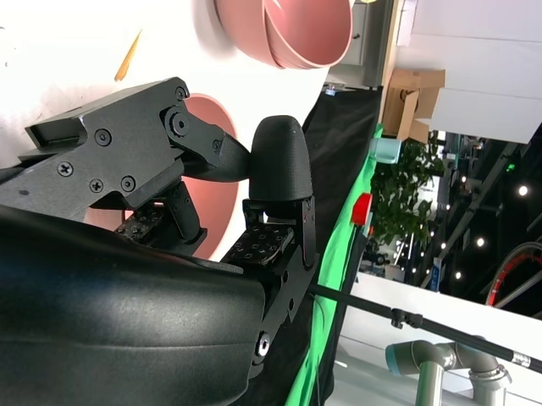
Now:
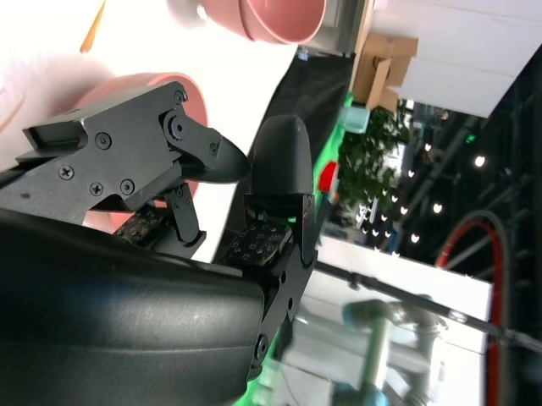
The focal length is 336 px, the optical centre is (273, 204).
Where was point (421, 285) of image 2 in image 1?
[471, 325]
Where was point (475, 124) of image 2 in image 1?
[514, 152]
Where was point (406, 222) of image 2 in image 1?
[447, 257]
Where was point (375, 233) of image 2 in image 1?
[415, 270]
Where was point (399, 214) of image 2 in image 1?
[439, 249]
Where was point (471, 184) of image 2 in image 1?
[516, 215]
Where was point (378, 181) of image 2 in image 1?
[414, 214]
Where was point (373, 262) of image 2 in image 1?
[416, 299]
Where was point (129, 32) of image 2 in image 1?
[161, 63]
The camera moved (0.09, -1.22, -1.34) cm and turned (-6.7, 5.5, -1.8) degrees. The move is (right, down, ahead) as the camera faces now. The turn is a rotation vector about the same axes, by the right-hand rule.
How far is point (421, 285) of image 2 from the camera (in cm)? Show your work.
In image 1: (471, 325)
Lens distortion: small
With the camera's turn undone = (471, 325) rotated by (6.7, -5.5, 1.8) degrees = (421, 283)
Shift in y = 283 - 285 = -2 px, too small to triangulate
Estimated depth ≈ 210.6 cm
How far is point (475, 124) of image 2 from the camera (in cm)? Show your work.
In image 1: (514, 152)
Lens distortion: small
With the camera's turn undone = (514, 152) rotated by (6.7, -5.5, 1.8) degrees = (475, 122)
Shift in y = 122 - 124 = -2 px, too small to triangulate
Estimated depth ≈ 456.2 cm
